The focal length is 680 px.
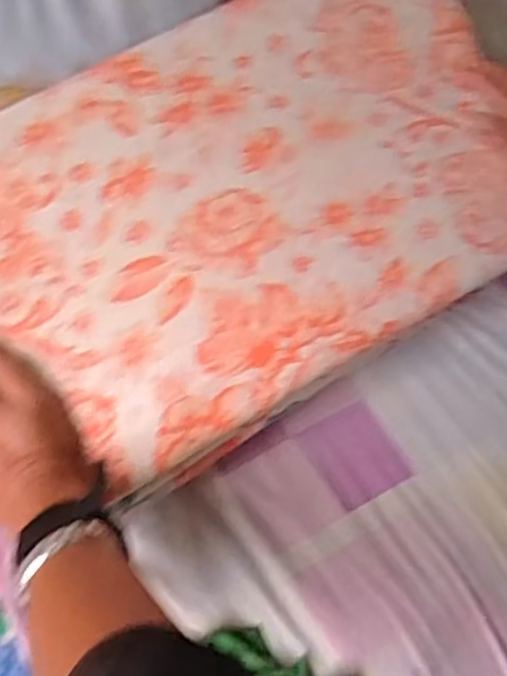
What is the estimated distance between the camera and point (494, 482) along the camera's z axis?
1.710 feet

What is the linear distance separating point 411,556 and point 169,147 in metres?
0.357

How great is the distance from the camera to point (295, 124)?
0.539m

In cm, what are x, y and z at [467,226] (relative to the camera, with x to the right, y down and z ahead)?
(16.4, -8.5, 52.6)

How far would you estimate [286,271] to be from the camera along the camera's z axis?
0.494 metres

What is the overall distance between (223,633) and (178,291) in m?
0.240

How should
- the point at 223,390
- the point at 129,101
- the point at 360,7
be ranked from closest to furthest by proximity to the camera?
1. the point at 223,390
2. the point at 129,101
3. the point at 360,7

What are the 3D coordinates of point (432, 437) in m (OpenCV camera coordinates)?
(0.141, 0.078, 0.536)

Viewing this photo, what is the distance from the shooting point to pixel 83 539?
35.7 cm

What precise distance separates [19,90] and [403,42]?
32.7cm

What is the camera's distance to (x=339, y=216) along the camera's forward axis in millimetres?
516

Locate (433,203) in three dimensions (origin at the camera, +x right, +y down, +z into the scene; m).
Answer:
(0.138, -0.103, 0.528)

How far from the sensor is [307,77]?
1.820ft

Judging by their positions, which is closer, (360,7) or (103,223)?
(103,223)

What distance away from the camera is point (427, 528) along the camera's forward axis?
510 millimetres

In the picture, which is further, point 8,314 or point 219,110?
point 219,110

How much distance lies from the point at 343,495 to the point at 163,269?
219mm

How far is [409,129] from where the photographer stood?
0.552m

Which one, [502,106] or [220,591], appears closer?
[220,591]

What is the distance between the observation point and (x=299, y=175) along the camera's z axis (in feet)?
1.720

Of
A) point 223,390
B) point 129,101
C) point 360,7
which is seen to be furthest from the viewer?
point 360,7

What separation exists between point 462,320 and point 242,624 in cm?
30.6

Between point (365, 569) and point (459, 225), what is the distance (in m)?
0.268
